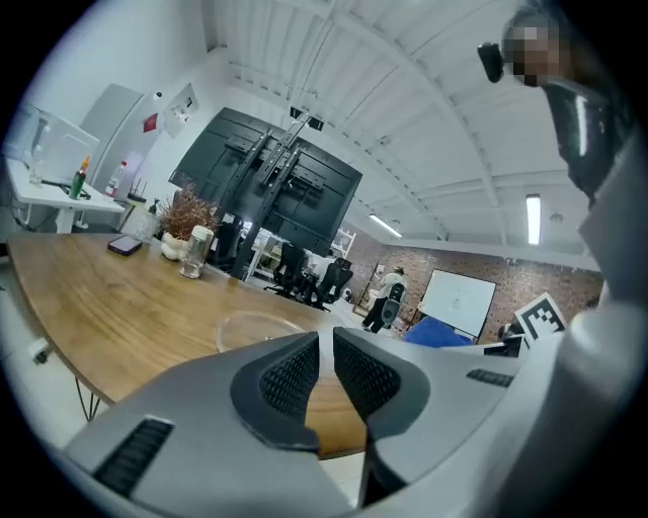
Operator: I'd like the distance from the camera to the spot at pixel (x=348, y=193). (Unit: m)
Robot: 1.006 m
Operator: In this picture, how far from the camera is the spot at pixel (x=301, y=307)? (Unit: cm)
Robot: 65.6 cm
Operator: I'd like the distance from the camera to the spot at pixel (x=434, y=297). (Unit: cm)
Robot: 250.5 cm
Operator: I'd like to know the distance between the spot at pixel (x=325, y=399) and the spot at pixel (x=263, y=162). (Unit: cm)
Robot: 103.3 cm
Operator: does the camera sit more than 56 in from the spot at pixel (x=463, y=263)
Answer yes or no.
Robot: Yes
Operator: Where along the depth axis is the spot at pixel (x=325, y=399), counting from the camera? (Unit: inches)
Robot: 8.5 in
